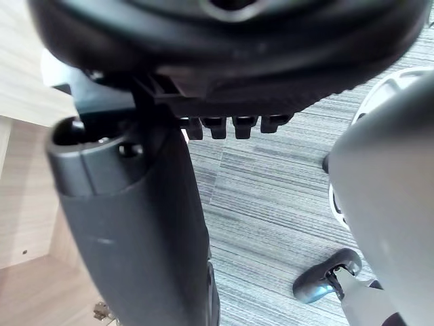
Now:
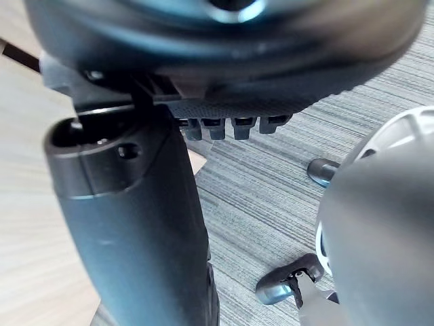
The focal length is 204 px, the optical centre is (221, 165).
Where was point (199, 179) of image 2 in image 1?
[214, 198]
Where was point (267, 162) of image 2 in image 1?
[280, 168]
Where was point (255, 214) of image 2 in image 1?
[280, 221]
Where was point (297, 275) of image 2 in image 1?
[335, 271]
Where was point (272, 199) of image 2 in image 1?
[293, 203]
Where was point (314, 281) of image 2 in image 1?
[354, 275]
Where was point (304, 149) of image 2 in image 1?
[313, 148]
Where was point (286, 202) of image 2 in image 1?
[308, 203]
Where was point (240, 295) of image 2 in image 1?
[282, 305]
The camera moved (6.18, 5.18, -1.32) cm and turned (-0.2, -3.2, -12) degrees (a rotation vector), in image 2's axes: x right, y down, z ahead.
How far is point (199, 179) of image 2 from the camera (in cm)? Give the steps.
In image 1: (214, 198)
Lens distortion: small
Without the rotation = (214, 198) rotated by (0.2, 3.2, 12) degrees = (219, 196)
Disparity in x = 219 - 199 = 20 px
Pixels from centre = 219 - 221 = -2 px
Depth = (focal length * move right - pixels from centre * move ahead) / disparity = (204 * 6.18 - (-2) * (-1.32)) / 20 = (1260.72 - 2.64) / 20 = 1258.08 / 20 = 62.9 cm
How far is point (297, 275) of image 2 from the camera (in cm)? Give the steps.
In image 1: (335, 271)
Lens distortion: small
Without the rotation = (335, 271) rotated by (0.2, 3.2, 12) degrees = (325, 296)
Disparity in x = 325 - 297 = 28 px
Pixels from centre = 325 - 221 = 104 px
Depth = (focal length * move right - pixels from centre * move ahead) / disparity = (204 * 6.18 - 104 * (-1.32)) / 28 = (1260.72 - (-137.28)) / 28 = 1398 / 28 = 49.9 cm
